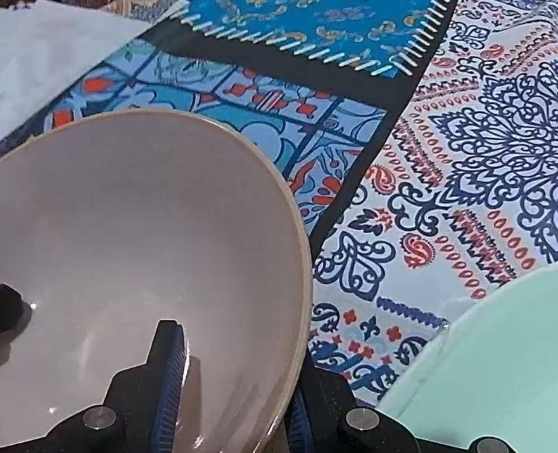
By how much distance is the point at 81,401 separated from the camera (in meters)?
0.144

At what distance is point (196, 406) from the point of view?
0.413 ft

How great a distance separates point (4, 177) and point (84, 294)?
59 mm

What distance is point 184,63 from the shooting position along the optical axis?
10.22 inches

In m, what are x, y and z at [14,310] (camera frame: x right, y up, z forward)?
(-0.103, -0.033, 0.146)

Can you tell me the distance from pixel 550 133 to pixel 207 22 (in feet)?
0.756

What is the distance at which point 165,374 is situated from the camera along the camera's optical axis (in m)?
0.090

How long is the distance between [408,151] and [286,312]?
0.407 feet

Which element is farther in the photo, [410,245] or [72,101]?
[72,101]

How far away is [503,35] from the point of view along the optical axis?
0.238 meters

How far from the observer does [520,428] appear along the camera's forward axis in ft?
0.330

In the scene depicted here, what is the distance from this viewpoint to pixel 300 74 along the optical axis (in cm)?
24.0

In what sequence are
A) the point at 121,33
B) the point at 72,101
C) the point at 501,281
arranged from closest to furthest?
the point at 501,281 < the point at 72,101 < the point at 121,33

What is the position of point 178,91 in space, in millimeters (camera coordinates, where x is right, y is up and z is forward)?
(-58, 79, 242)

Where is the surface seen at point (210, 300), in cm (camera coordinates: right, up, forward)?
(-2.2, -2.4, 14.0)

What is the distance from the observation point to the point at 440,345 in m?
0.108

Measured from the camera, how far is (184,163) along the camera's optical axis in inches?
5.66

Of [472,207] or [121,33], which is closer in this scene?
[472,207]

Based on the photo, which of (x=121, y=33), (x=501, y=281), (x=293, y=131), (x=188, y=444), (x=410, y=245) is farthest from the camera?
(x=121, y=33)

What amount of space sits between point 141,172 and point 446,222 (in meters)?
0.120

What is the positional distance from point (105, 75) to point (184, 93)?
6.6cm

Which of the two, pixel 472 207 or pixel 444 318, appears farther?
pixel 472 207

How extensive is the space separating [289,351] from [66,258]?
11.1cm
